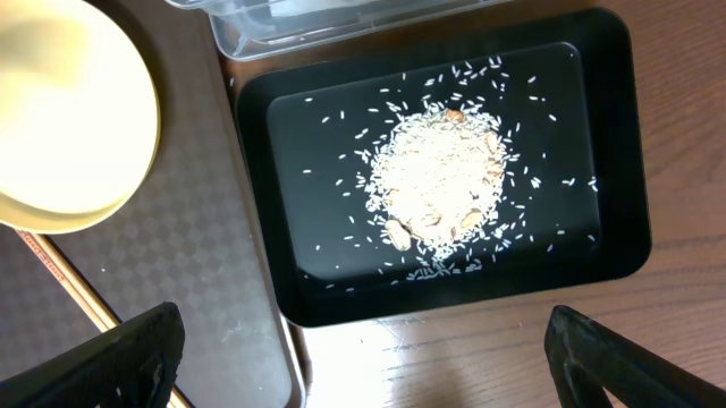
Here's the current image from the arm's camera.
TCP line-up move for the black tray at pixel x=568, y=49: right by 158 mm, up by 62 mm
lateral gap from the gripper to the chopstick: left by 276 mm
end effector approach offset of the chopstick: 195 mm
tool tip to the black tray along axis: 231 mm
